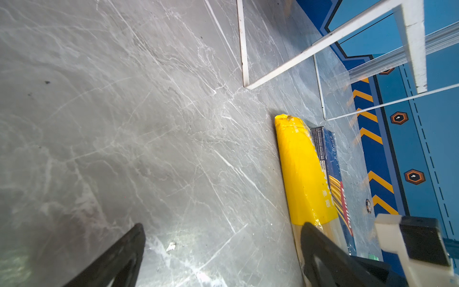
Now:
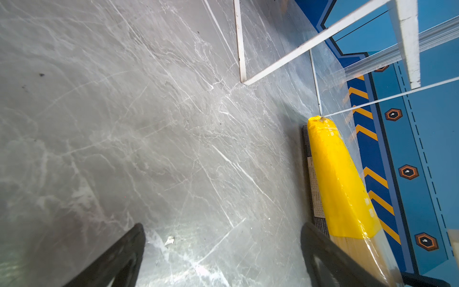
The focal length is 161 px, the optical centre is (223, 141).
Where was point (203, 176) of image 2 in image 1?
[205, 182]
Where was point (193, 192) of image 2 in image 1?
[195, 197]
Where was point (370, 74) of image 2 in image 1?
[375, 76]
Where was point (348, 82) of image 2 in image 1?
[352, 84]
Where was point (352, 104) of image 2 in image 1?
[356, 107]
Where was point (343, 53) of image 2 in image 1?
[348, 55]
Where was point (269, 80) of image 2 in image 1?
[272, 83]
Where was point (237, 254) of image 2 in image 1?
[239, 260]
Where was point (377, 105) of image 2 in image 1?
[382, 108]
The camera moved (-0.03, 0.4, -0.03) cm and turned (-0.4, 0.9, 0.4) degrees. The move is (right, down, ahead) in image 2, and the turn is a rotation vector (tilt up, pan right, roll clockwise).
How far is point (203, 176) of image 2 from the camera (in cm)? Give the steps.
In image 1: (205, 182)
Lens distortion: small
Corrected for the turn = (205, 182) rotated by (0.4, -0.9, -0.4) degrees = (203, 181)
Shift in y = 181 − 176 = 5 px, too small to triangulate
Estimated depth ≈ 16.5 cm
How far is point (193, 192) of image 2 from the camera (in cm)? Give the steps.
In image 1: (195, 197)
Lens distortion: small
Corrected for the turn = (195, 197) rotated by (0.4, -0.9, -0.4) degrees = (193, 196)
Shift in y = 196 − 192 = 4 px, too small to triangulate
Estimated depth ≈ 15.5 cm
